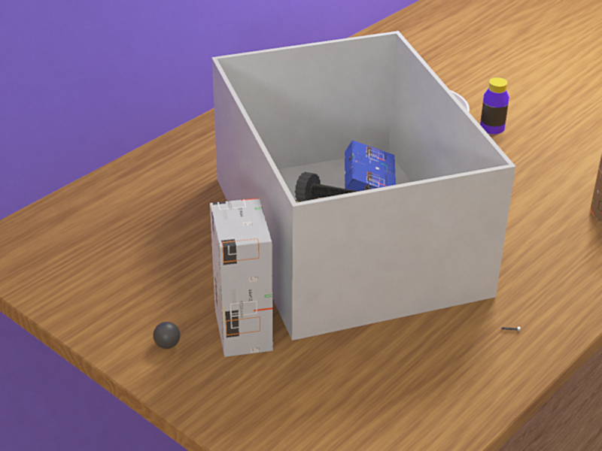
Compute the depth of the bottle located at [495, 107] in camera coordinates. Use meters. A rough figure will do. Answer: 1.9
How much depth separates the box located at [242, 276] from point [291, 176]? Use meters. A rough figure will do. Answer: 0.4
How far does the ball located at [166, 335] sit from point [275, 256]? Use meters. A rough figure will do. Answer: 0.2
